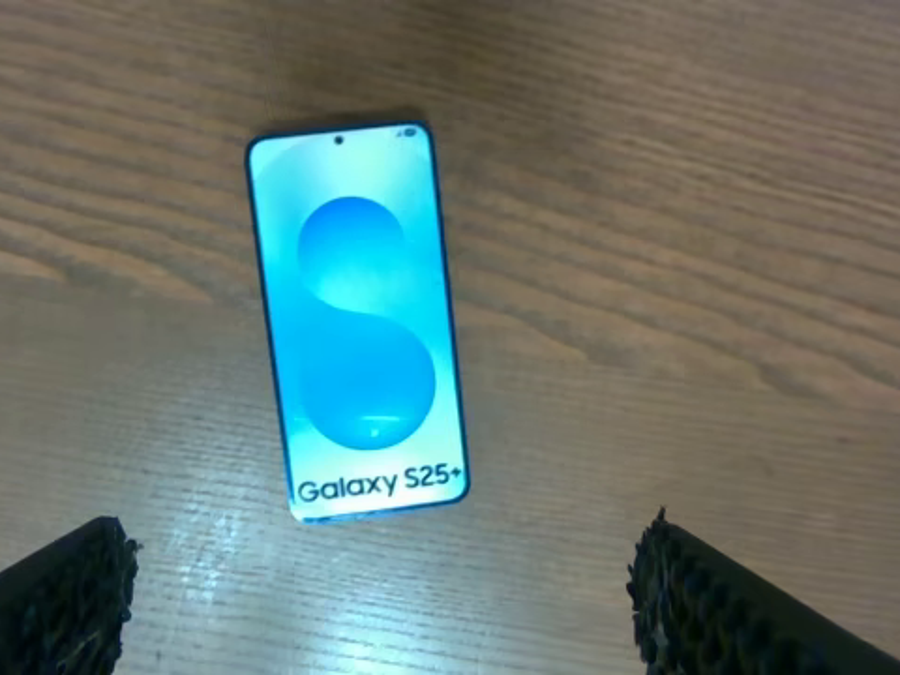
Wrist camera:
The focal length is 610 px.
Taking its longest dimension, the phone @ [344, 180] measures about 157 mm.
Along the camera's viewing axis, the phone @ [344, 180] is 241 mm out.
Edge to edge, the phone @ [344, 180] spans 73 mm.
